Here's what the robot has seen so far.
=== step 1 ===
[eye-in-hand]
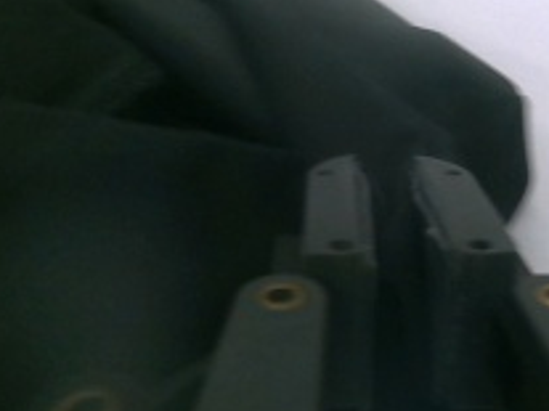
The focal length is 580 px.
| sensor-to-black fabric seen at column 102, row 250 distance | 17 cm |
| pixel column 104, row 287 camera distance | 16 cm |
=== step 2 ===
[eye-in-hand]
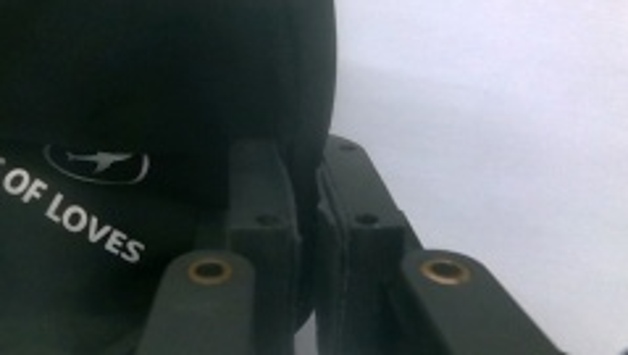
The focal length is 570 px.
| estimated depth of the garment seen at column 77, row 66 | 14 cm |
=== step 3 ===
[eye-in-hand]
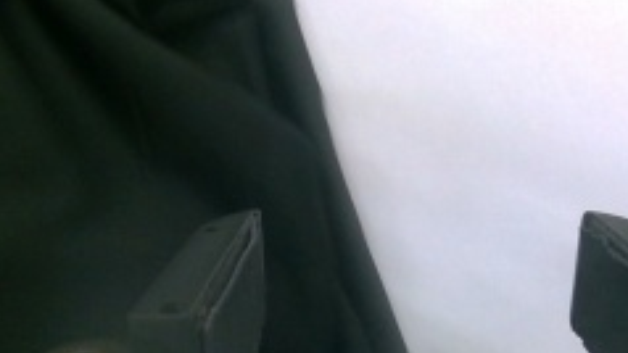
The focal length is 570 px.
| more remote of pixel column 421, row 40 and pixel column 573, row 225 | Pixel column 421, row 40 |
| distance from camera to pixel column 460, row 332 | 15 cm |
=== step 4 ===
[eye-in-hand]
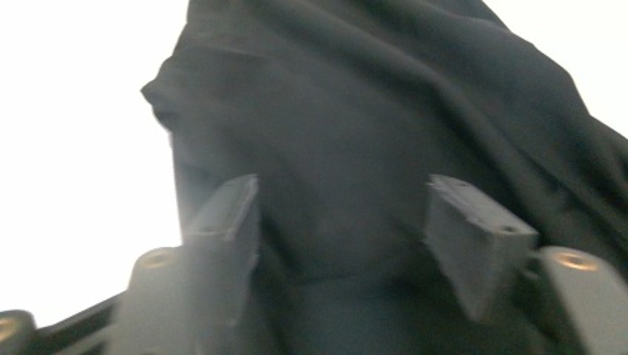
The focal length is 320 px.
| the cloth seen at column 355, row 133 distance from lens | 18 cm |
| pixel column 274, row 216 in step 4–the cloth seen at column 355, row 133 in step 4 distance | 6 cm |
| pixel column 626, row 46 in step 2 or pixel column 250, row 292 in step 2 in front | Pixel column 250, row 292 in step 2 |
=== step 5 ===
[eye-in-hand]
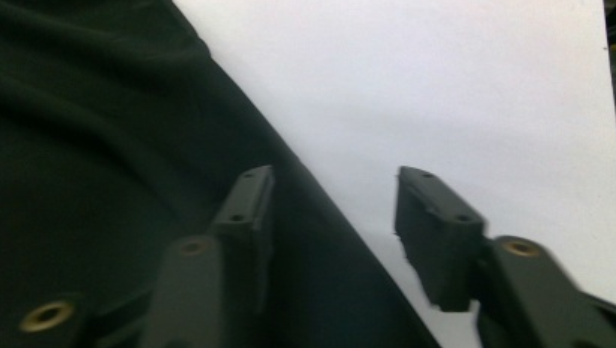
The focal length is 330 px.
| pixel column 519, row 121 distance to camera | 16 cm |
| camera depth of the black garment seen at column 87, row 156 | 18 cm |
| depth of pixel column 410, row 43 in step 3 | 21 cm |
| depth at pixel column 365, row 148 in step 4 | 17 cm |
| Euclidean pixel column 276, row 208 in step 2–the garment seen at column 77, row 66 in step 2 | 8 cm |
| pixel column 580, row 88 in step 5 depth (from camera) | 17 cm |
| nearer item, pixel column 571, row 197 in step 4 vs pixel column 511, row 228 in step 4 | Pixel column 511, row 228 in step 4 |
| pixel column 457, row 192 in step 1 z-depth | 9 cm |
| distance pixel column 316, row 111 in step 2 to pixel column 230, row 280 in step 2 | 6 cm |
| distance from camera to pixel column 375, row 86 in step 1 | 18 cm |
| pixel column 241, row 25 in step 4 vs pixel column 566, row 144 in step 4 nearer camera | Pixel column 566, row 144 in step 4 |
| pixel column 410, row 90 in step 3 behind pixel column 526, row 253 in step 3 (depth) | 4 cm |
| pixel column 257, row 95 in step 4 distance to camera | 18 cm |
